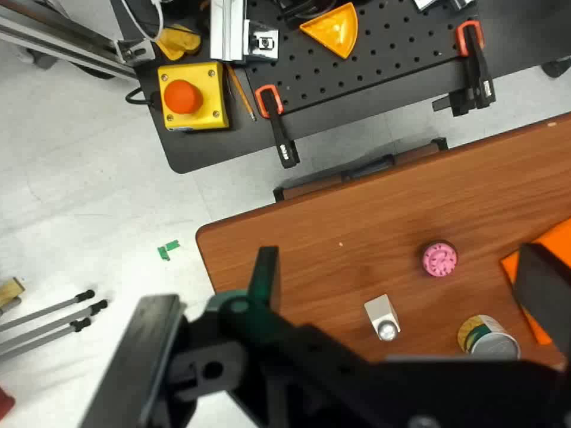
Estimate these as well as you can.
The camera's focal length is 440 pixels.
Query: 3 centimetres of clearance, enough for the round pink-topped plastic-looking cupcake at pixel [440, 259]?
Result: no
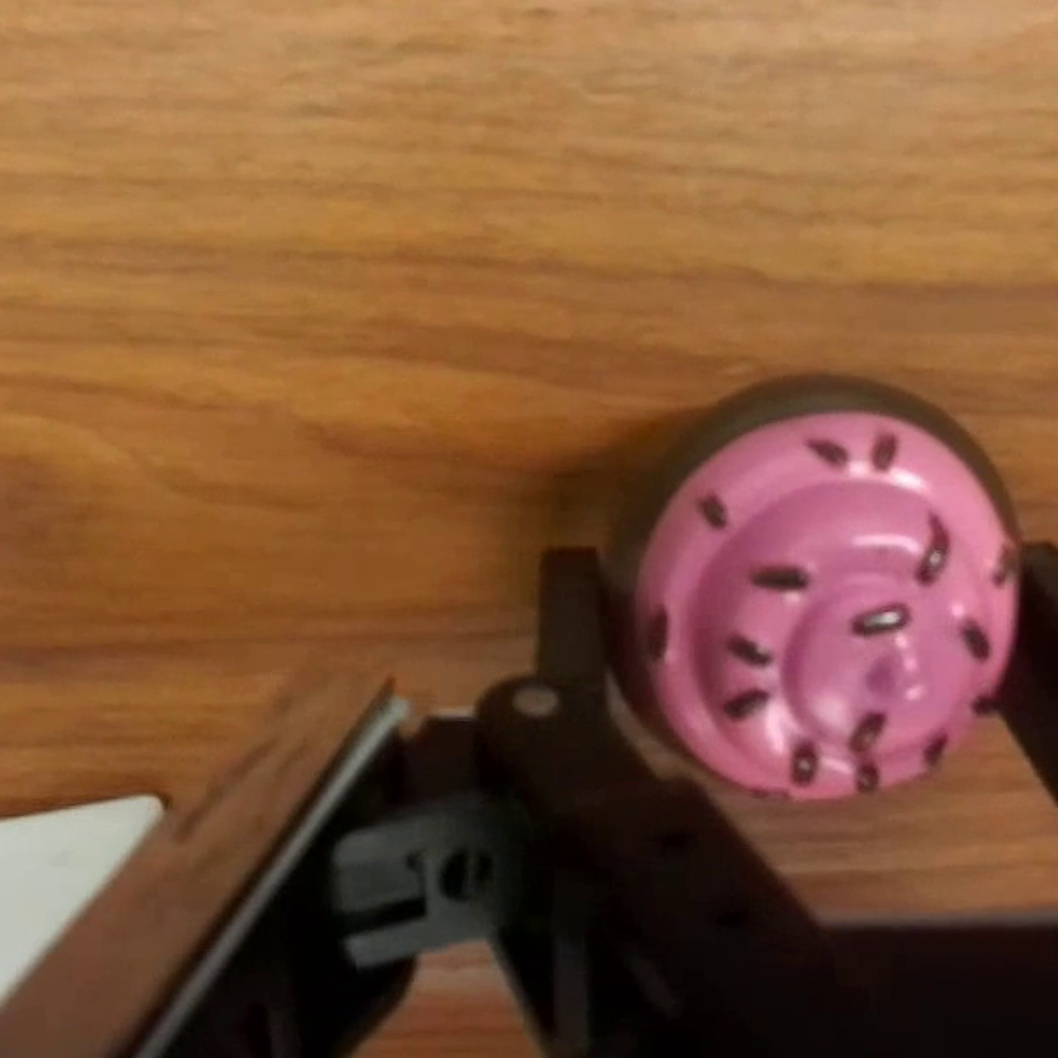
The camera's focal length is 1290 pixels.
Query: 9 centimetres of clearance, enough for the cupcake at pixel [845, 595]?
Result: yes
